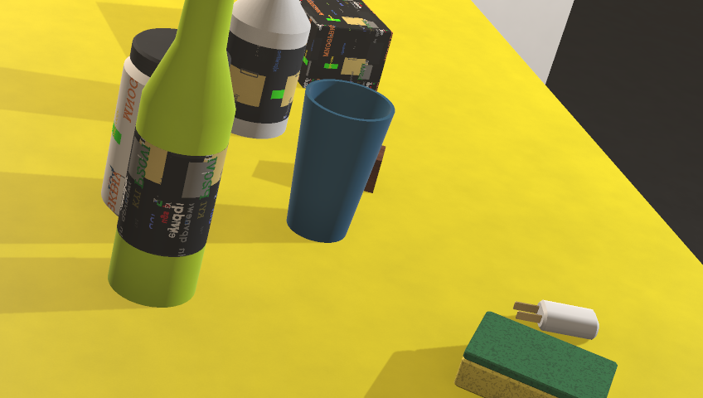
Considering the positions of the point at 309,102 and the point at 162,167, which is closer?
the point at 162,167

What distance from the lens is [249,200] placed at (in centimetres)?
102.1

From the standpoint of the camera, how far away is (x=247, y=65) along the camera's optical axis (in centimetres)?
108.8

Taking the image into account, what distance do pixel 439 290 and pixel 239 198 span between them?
174mm

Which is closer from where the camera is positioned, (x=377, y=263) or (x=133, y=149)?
(x=133, y=149)

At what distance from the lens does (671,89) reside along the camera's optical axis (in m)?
3.498

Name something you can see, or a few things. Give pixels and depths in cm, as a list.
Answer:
- sponge (530, 364): 85.9 cm
- cup (335, 156): 94.9 cm

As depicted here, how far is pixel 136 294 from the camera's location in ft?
2.815

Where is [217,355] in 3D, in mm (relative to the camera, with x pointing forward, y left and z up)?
(833, 85, -100)

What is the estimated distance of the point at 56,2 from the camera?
4.188ft

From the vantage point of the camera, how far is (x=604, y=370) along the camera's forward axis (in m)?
0.875

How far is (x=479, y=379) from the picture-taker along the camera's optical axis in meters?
0.857

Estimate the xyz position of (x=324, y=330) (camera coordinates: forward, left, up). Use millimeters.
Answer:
(887, 18, -89)

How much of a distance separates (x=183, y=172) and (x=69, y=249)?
5.19 inches

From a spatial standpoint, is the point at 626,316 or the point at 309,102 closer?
the point at 309,102

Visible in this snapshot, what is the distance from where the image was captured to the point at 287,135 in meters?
1.140

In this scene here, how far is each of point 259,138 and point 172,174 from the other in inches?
12.20

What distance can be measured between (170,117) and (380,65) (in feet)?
1.595
